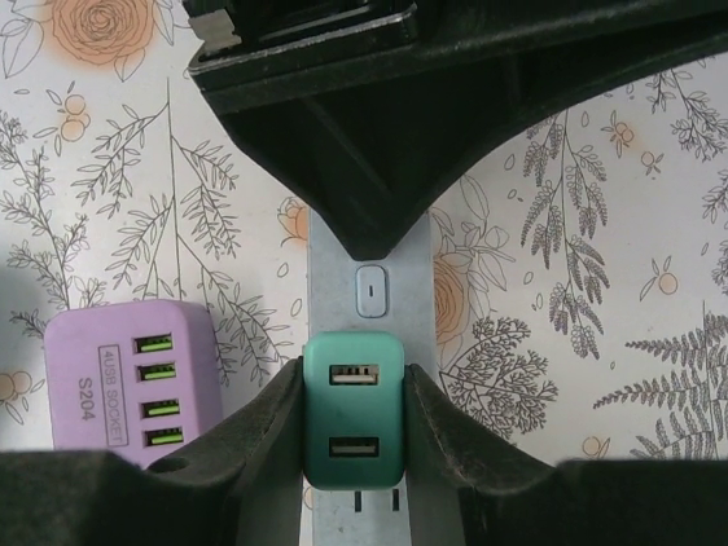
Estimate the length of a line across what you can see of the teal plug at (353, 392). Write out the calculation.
Actual size ≈ 3.9 cm
Endpoints: (353, 331), (353, 489)
Apparent size = 489 - 331 = 158 px
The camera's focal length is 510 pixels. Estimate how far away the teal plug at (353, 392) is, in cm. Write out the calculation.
Depth = focal length * actual size / apparent size = 510 * 3.9 / 158 = 12.6 cm
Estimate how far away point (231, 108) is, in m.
0.109
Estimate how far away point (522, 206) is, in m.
0.208
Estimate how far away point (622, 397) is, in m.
0.205
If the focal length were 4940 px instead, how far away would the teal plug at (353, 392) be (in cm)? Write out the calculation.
Depth = focal length * actual size / apparent size = 4940 * 3.9 / 158 = 121.9 cm
